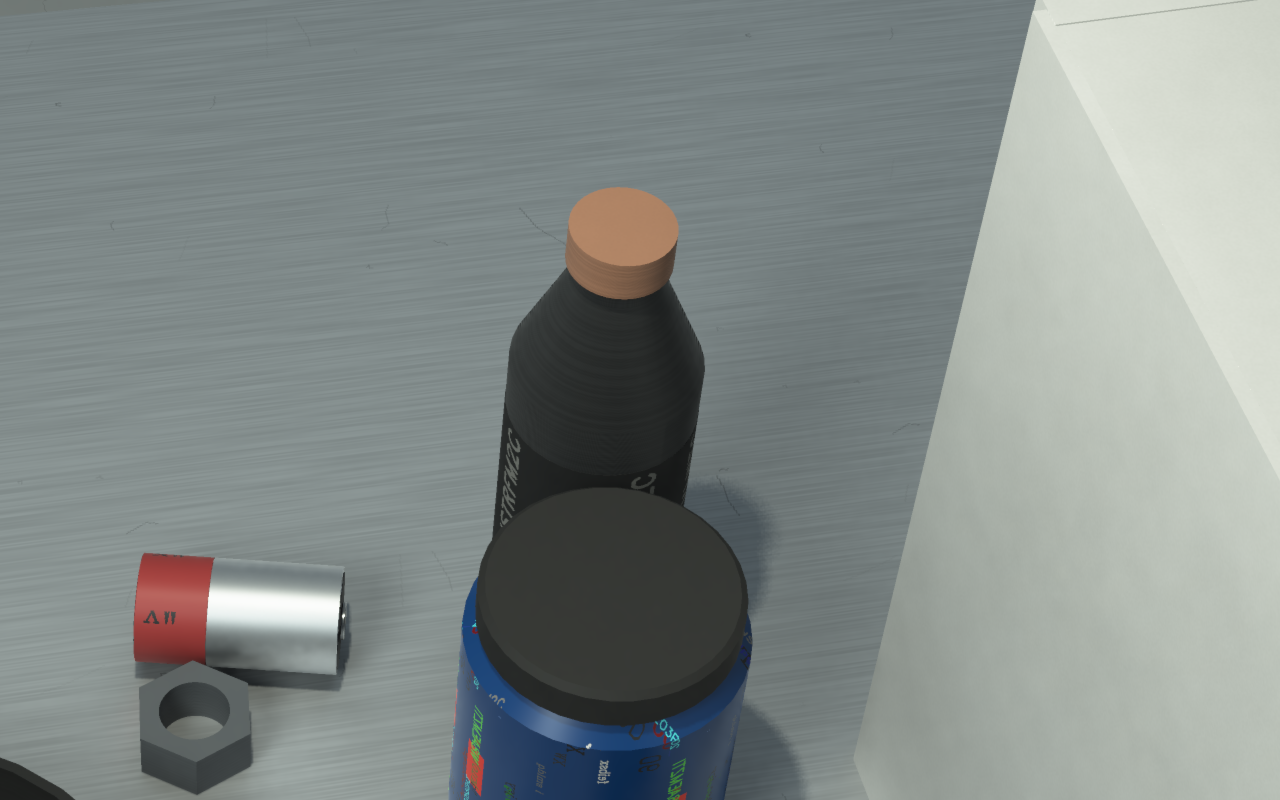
> For the log: distance between the jar at (601,655) and the nut at (194,699), in centimetres? Round it.
About 16 cm apart.
> For the log: distance between point (720,213) and the battery at (239,613), in centimetres? Round it.
About 26 cm apart.
> For the log: distance between point (552,270) and point (206,2), in centimetres? Round it.
About 18 cm apart.
> For the log: distance between point (149,107) and point (402,215), in centimetres? Round it.
About 10 cm apart.
> For the log: distance between point (486,398) and point (878,741), in centimetres? Round it.
About 19 cm apart.
> What's the depth of the battery at (239,613) in this frame, in centimetres? Round it.
97 cm or so.
